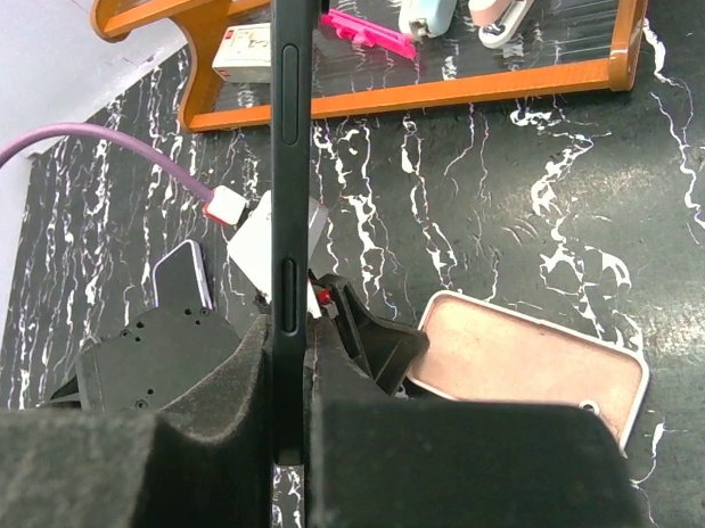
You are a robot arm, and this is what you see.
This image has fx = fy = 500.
Q: How far off is pixel x=385, y=207 from whoever took this picture?
A: 44.9 centimetres.
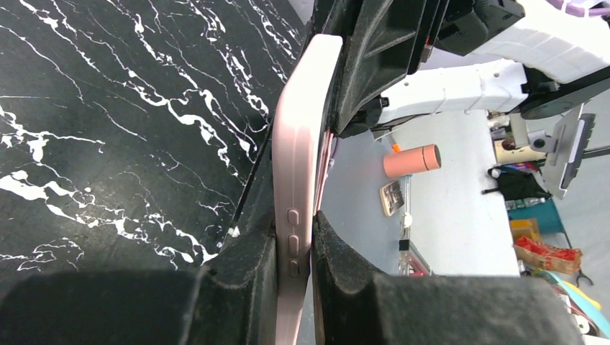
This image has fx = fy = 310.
Q: How far off is pixel x=454, y=190 from whoever took this picture?
A: 202.2 centimetres.
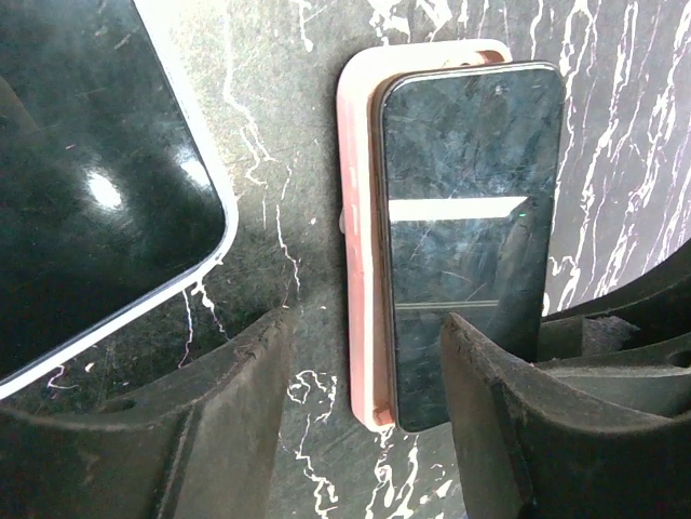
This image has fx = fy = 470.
Q: How far off is pixel x=537, y=44 from whoever took this picture?
A: 19.6 centimetres.
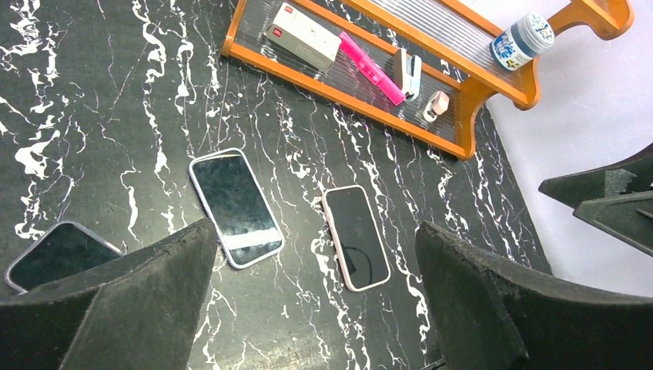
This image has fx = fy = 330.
Q: How far off is pixel x=320, y=213 from whoever took this picture?
A: 49.1 centimetres.
